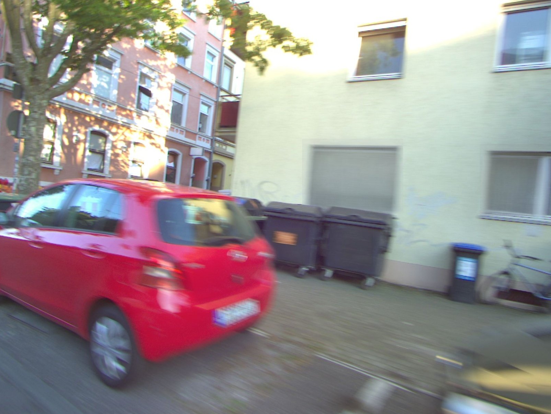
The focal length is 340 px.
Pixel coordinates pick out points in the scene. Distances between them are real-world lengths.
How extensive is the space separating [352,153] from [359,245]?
2493 mm

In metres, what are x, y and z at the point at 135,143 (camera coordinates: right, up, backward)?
(-8.15, 3.54, -20.16)

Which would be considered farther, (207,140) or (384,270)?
(207,140)

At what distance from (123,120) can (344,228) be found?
16660mm

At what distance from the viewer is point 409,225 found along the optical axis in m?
7.23

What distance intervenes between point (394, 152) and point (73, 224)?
6420mm

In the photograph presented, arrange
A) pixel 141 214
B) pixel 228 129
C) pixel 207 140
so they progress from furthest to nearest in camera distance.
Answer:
pixel 207 140 → pixel 228 129 → pixel 141 214

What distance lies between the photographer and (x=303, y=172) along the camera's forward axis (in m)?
8.45

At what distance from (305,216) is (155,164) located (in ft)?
55.2

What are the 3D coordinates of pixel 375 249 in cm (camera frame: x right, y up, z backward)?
(189, -77, -636)

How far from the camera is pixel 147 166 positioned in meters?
20.8

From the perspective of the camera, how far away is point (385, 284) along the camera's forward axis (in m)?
7.11

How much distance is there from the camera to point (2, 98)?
14555mm

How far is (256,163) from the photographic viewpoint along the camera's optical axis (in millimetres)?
9131

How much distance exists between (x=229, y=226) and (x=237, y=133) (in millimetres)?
7519

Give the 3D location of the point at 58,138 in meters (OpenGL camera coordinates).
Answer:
(-10.30, 3.14, -16.44)

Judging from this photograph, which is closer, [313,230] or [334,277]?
[313,230]

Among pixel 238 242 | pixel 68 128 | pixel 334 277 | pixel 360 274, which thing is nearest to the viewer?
pixel 238 242

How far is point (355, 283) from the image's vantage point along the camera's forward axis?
6.89m

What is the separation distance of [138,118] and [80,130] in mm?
3509

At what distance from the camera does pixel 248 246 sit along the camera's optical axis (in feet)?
10.1

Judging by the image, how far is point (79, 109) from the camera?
17005 mm

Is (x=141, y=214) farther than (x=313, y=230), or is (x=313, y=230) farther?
(x=313, y=230)
